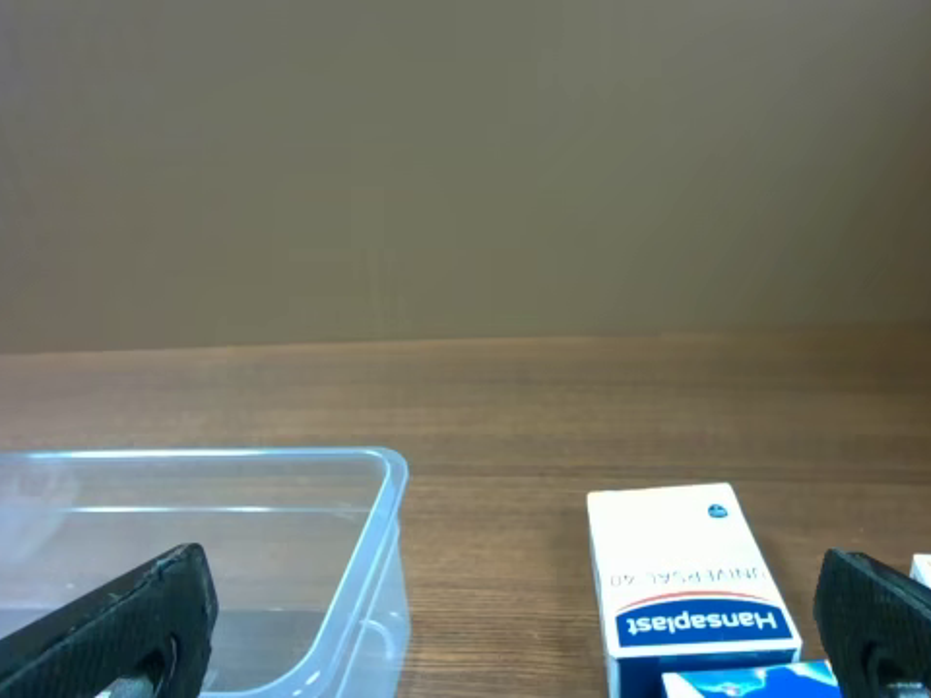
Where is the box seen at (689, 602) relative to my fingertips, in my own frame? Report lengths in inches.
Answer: right: 2.7, then down: 5.8, then forward: 5.3
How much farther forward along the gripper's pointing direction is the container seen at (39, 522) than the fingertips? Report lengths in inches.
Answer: 7.0
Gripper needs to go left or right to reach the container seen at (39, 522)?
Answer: left
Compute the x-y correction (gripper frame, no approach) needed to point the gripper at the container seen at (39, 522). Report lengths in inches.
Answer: left: 9.9, then down: 5.6
